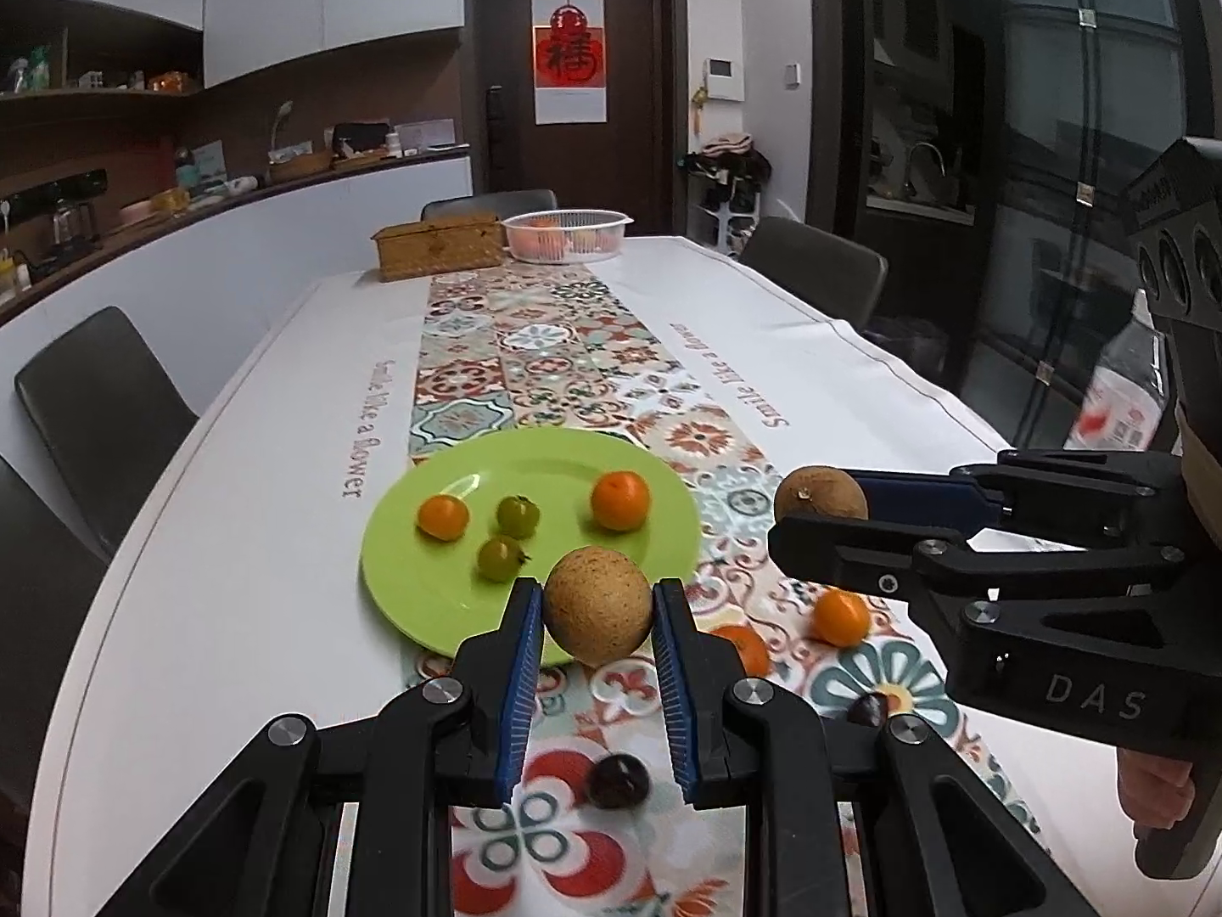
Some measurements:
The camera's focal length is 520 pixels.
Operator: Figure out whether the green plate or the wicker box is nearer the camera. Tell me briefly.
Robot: The green plate is nearer the lens.
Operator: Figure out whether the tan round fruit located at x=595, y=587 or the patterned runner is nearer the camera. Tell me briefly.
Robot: The tan round fruit is nearer the lens.
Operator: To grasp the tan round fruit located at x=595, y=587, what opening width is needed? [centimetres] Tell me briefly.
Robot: Somewhere near 2.3cm.
